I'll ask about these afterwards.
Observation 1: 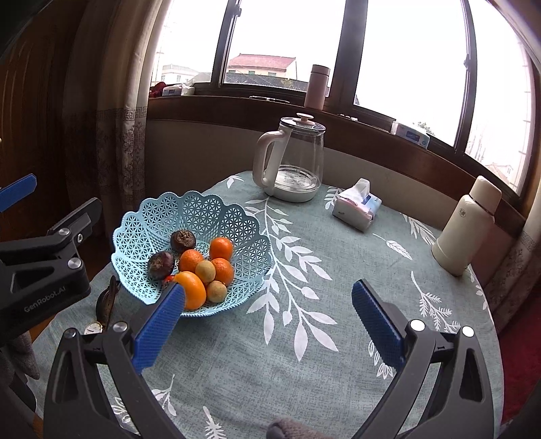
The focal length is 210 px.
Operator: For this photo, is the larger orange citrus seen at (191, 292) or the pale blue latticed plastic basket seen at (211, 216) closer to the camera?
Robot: larger orange citrus
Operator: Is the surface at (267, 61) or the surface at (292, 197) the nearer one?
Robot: surface at (292, 197)
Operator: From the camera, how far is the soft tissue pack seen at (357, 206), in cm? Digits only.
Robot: 43.8
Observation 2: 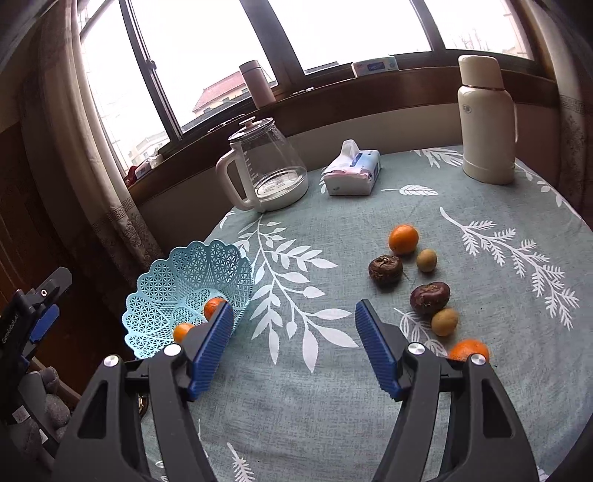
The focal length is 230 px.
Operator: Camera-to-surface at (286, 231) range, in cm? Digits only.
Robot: 40.9
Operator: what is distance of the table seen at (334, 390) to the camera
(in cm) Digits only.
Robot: 17.7
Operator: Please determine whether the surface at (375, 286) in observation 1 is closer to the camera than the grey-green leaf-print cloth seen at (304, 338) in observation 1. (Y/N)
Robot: N
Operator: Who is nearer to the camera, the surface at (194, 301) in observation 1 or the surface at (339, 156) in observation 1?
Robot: surface at (194, 301) in observation 1
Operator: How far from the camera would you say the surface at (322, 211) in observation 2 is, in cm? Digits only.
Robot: 41.6
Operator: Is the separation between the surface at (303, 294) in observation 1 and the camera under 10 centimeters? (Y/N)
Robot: N
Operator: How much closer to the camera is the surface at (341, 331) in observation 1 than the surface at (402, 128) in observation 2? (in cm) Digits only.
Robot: 30.0
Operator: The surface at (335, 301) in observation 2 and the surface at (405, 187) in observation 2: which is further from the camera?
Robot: surface at (405, 187) in observation 2
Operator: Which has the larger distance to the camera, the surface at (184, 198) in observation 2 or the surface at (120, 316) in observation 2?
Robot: surface at (120, 316) in observation 2
